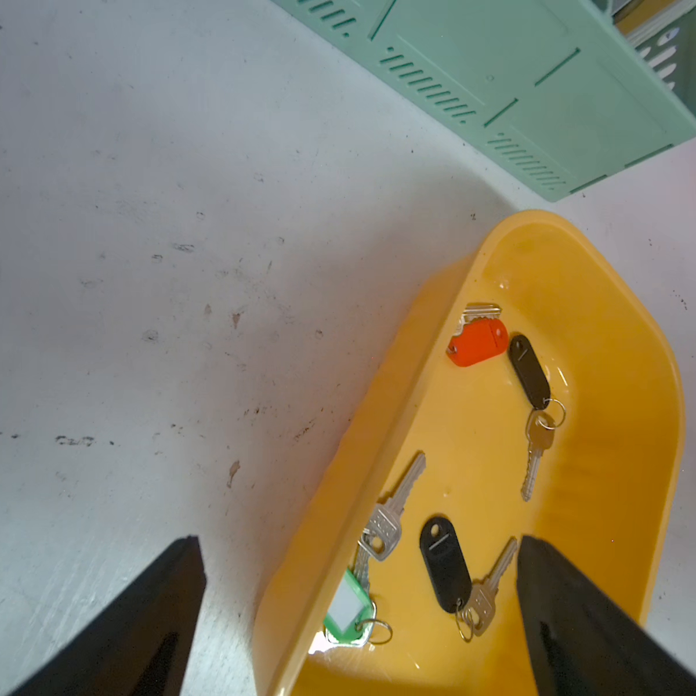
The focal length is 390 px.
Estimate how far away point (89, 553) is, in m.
0.144
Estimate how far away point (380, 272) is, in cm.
20.9
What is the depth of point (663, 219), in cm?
34.4
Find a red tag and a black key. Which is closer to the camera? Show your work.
Red tag: at (484, 339), depth ≈ 23.1 cm
Black key: at (442, 552), depth ≈ 20.7 cm
Compare the depths: 20.7 < 23.1
Answer: black key
